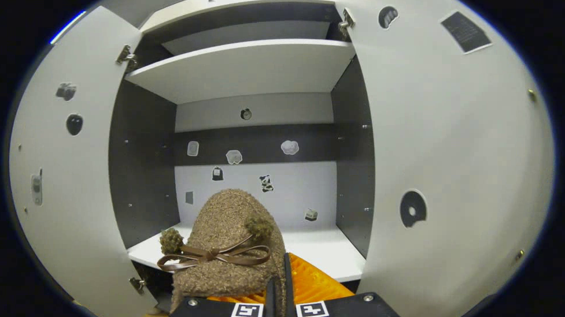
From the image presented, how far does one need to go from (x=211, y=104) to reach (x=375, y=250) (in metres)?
0.588

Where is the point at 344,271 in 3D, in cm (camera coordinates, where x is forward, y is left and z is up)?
(25.0, -11.1, -22.0)

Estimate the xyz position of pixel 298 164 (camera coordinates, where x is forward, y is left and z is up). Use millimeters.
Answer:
(526, -47, -19)

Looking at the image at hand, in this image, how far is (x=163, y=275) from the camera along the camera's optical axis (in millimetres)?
324

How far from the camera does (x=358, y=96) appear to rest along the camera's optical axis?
319mm

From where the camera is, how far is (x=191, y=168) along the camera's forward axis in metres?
0.521

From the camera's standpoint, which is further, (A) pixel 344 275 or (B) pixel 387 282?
(A) pixel 344 275

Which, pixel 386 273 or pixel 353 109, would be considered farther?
pixel 353 109

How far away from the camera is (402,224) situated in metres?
0.161

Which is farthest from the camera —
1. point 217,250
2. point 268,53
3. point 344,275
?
point 268,53

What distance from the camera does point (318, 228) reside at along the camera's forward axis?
0.501 m

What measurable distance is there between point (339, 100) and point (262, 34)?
300 millimetres

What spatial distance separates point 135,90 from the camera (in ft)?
0.994

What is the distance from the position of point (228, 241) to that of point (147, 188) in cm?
41.1

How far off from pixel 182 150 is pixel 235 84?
11.13 inches

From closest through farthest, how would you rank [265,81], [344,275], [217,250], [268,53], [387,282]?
[217,250]
[387,282]
[344,275]
[268,53]
[265,81]

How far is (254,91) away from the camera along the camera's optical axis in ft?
1.670

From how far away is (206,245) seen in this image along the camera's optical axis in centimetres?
10.6

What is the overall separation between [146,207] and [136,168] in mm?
119

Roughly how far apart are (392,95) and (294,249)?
0.378 metres

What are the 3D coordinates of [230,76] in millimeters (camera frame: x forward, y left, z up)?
(394, 124, 228)

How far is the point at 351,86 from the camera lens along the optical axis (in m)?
0.351

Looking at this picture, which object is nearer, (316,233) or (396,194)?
(396,194)
